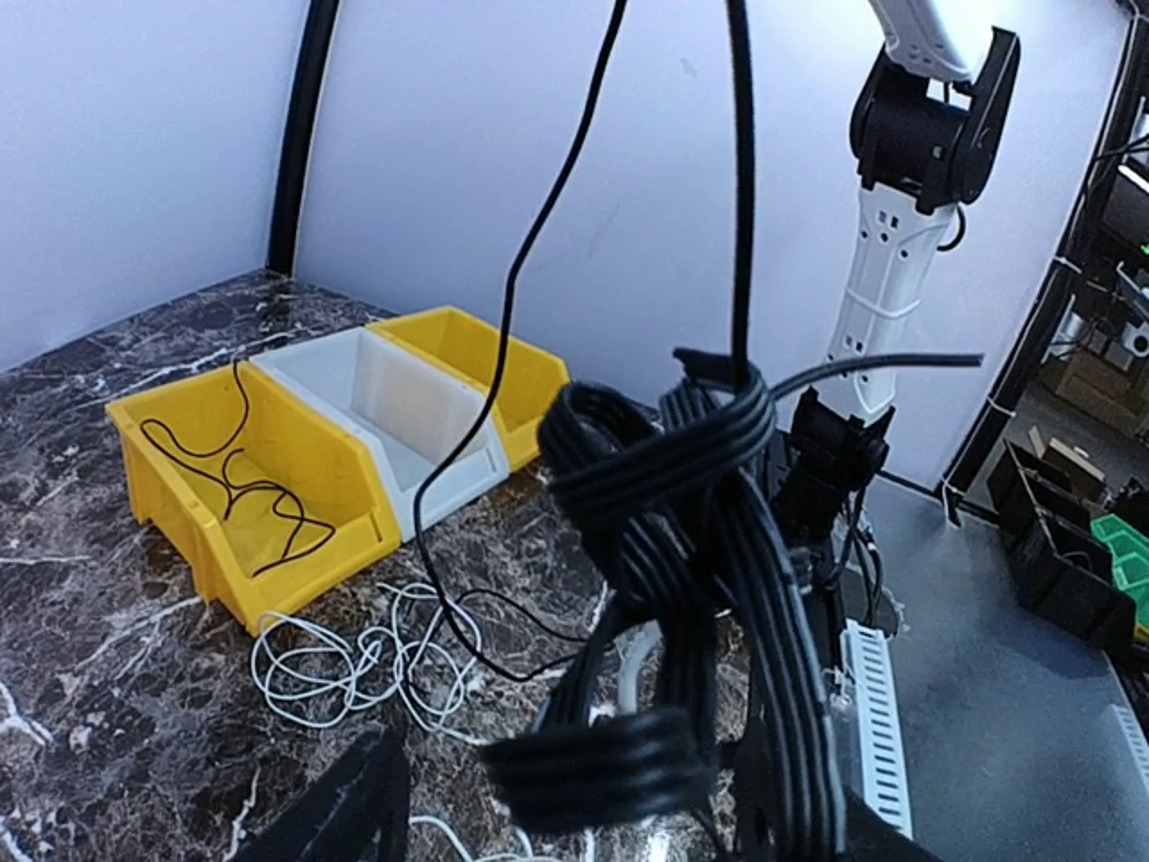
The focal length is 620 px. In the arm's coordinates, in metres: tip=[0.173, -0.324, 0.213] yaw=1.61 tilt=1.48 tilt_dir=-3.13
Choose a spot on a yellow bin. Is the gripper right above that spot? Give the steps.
Yellow bin: at (297, 449)
Where the gripper would land: below the picture
Error right in the picture ≈ -0.148 m
Error up in the picture ≈ 0.286 m
Picture right, in the arm's axes = (cos(yaw), sin(yaw)) = (cos(1.61), sin(1.61)) = (-0.039, 0.999)
Picture up, in the arm's axes = (-sin(yaw), cos(yaw)) = (-0.999, -0.039)
Move = error right × picture right + error up × picture up = -0.148 × (-0.039, 0.999) + 0.286 × (-0.999, -0.039) = (-0.280, -0.159) m
Goal = tip + move = (0.173, -0.324) + (-0.280, -0.159) = (-0.107, -0.483) m
Length of the move = √((-0.280)² + (-0.159)²) = 0.322 m
Lined up (within 0.02 m)? 0.322 ≥ 0.02, so no
